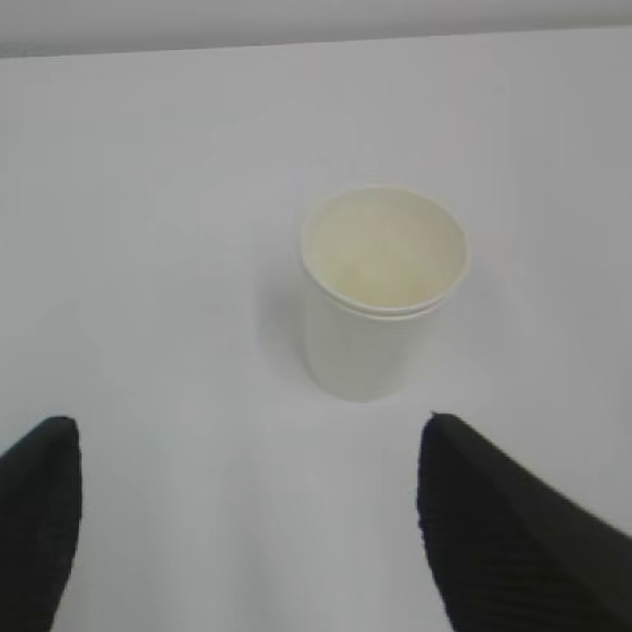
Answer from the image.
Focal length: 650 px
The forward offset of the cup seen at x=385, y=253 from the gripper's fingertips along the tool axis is 19.2 cm.
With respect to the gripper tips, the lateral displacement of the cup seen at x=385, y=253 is 6.5 cm to the right.
